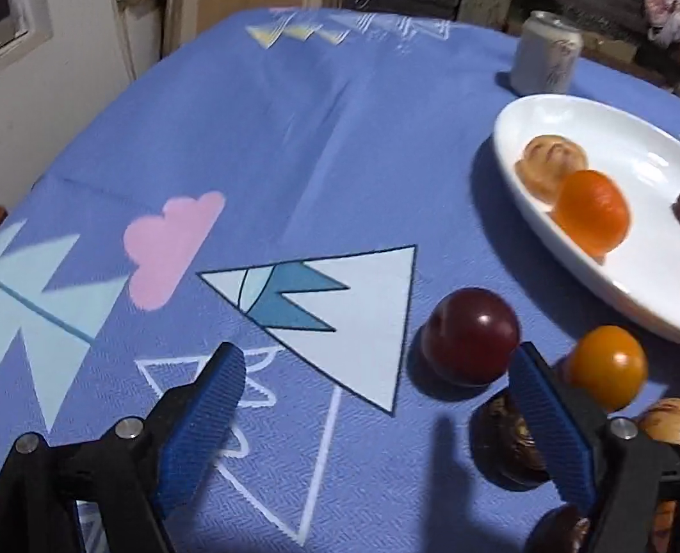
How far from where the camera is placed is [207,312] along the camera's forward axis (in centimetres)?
17.9

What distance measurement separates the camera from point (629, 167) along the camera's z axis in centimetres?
26.1

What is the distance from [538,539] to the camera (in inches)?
4.37

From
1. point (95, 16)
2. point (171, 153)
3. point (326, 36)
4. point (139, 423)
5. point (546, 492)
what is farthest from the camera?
point (95, 16)

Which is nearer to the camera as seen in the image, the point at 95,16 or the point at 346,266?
the point at 346,266

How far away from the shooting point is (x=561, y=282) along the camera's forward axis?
0.192m

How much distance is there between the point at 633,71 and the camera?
3.111 feet

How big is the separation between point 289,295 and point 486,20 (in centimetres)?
131.4

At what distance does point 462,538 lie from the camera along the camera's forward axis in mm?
118

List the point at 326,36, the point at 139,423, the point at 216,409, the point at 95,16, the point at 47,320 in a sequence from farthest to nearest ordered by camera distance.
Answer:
the point at 95,16 → the point at 326,36 → the point at 47,320 → the point at 216,409 → the point at 139,423

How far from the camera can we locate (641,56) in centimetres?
89.6

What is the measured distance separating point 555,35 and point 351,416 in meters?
0.364

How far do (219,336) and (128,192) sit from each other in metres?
0.128

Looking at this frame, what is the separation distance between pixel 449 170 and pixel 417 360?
14.2 centimetres

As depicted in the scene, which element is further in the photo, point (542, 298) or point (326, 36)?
point (326, 36)

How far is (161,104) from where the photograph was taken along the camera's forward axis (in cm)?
29.6

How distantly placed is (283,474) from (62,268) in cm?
16.4

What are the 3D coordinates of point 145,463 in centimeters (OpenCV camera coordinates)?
(-4.1, 4.0, 6.9)

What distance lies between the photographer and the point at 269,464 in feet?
0.450

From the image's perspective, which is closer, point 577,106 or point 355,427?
point 355,427

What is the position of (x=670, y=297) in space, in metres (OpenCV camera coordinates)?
(0.197, 0.017, 0.175)

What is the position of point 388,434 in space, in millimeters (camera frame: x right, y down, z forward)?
(18, 62, 146)

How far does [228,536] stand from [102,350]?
4.00 inches
